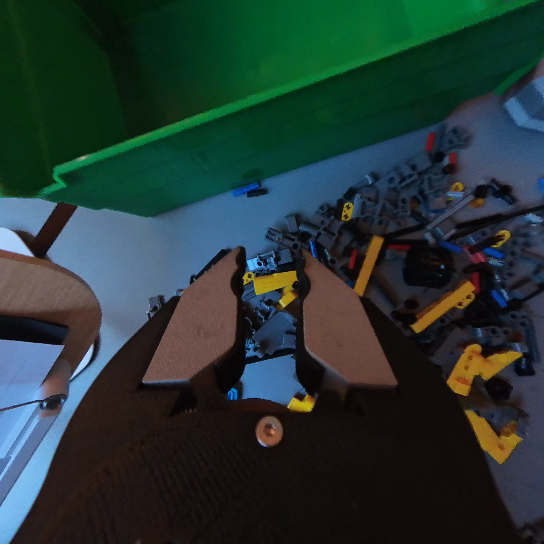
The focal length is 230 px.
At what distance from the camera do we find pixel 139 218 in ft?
0.706

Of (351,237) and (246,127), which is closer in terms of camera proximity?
(246,127)

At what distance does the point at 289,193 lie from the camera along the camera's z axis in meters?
0.198

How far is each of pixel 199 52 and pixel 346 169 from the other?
172mm

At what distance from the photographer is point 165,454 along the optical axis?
46mm

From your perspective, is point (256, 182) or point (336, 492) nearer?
point (336, 492)

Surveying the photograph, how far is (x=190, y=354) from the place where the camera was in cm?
7.1

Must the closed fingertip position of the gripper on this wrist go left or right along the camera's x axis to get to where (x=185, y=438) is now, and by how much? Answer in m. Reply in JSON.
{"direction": "left", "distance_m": 0.018}

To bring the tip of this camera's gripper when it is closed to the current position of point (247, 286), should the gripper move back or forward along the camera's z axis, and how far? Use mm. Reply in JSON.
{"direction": "forward", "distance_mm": 44}

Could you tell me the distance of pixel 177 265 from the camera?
21.0 cm

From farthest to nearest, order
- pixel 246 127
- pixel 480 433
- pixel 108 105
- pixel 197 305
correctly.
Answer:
pixel 108 105 > pixel 480 433 > pixel 246 127 > pixel 197 305

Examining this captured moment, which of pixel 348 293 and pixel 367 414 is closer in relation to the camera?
pixel 367 414

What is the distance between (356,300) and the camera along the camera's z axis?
0.092 metres

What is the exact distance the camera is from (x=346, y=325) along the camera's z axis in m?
0.081

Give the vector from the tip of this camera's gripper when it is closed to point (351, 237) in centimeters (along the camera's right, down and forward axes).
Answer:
(6.6, -1.3, 3.5)

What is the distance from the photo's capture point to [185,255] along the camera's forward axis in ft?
0.686

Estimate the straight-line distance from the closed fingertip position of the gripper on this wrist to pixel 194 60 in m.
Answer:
0.198

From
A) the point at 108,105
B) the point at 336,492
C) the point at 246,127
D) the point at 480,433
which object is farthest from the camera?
the point at 108,105

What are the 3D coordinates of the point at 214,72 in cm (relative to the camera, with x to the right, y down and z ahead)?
(-5.2, -17.8, 20.4)

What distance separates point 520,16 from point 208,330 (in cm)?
17.2

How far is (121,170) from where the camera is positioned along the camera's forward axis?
123 mm

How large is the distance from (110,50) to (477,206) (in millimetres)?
354

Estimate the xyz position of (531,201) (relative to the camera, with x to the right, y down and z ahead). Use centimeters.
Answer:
(19.7, -5.3, 17.3)

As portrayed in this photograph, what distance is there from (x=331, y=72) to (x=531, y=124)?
6.81 inches

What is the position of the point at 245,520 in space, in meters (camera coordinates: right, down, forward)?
(-0.005, 0.042, 0.039)

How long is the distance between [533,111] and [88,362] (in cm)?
40.3
